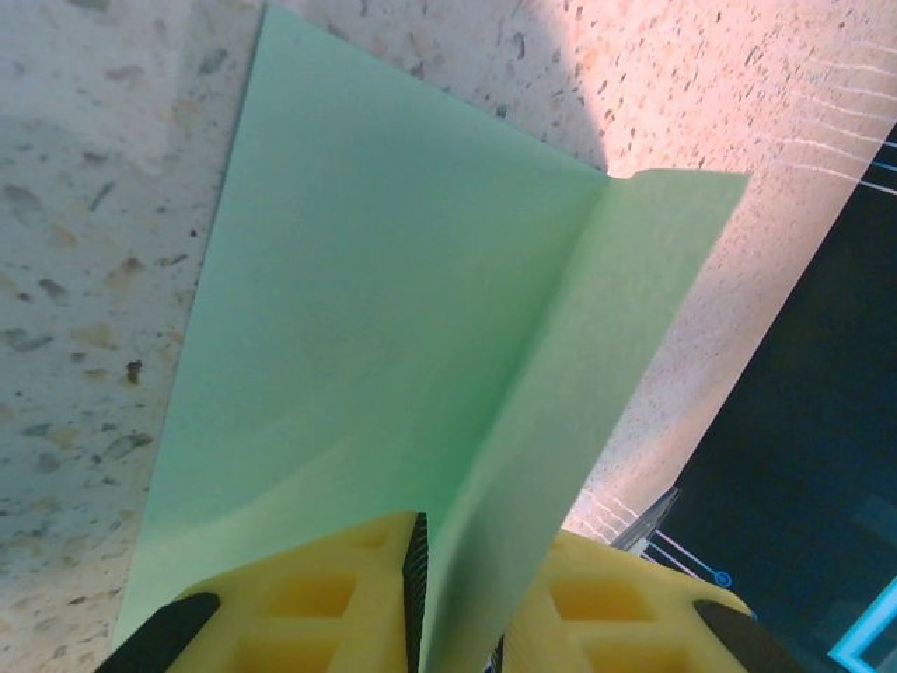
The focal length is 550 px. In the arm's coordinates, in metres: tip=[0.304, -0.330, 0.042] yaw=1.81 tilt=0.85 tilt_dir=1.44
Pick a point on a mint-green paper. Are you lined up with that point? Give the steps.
Mint-green paper: at (435, 307)
Going straight down, the gripper lands at: (343, 434)
Gap right in the picture ≈ 0.026 m
Gap up in the picture ≈ 0.018 m
Picture right, in the arm's axes = (cos(yaw), sin(yaw)) = (cos(1.81), sin(1.81)) = (-0.237, 0.972)
Picture up, in the arm's axes = (-sin(yaw), cos(yaw)) = (-0.972, -0.237)
Move = gap right × picture right + gap up × picture up = 0.026 × (-0.237, 0.972) + 0.018 × (-0.972, -0.237) = (-0.024, 0.021) m
New position = tip + move = (0.304, -0.330) + (-0.024, 0.021) = (0.280, -0.309) m
Length of the move = √((-0.024)² + 0.021²) = 0.032 m
Lined up (within 0.02 m)? 0.032 ≥ 0.02, so no
